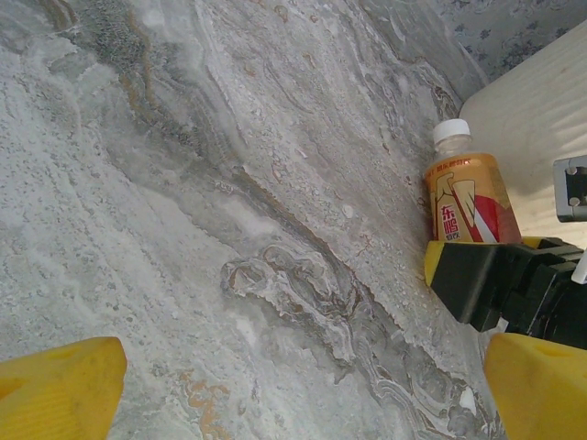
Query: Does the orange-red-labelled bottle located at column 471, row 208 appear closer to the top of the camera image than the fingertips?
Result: yes
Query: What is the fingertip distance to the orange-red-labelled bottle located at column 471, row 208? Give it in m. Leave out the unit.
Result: 0.230
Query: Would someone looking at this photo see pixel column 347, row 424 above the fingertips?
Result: no
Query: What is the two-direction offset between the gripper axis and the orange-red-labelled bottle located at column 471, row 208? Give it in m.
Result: right 0.130 / down 0.039
